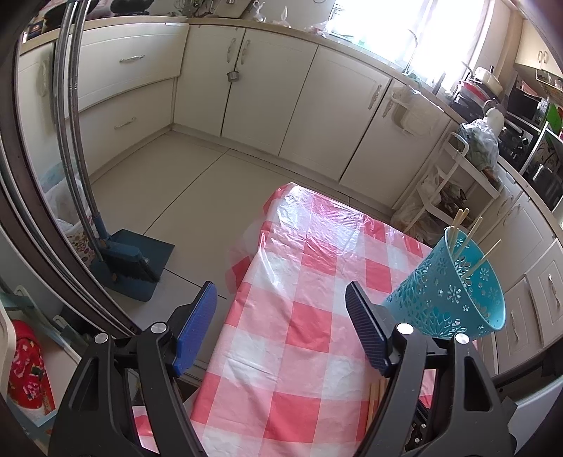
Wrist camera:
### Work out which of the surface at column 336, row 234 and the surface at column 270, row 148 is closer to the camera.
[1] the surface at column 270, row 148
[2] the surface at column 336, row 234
[2]

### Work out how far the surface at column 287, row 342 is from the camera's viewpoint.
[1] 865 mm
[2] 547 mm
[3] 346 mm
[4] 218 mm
[4]

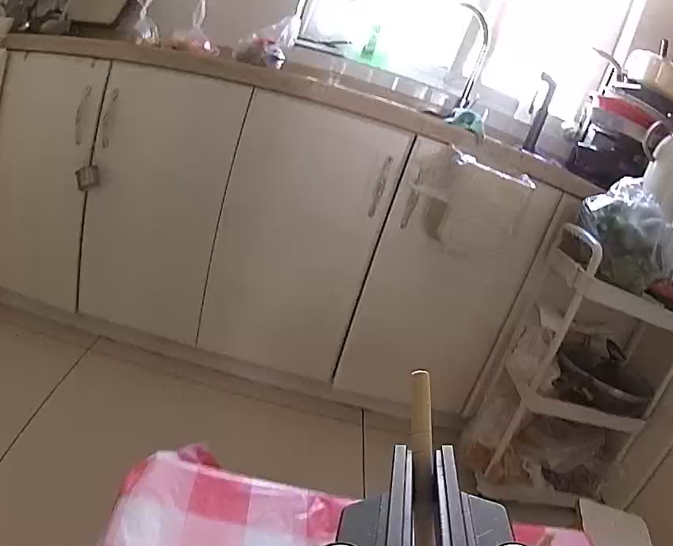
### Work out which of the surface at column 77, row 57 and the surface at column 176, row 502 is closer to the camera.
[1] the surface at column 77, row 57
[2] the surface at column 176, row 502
[2]

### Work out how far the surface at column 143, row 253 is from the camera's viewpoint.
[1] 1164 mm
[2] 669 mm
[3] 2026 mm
[1]

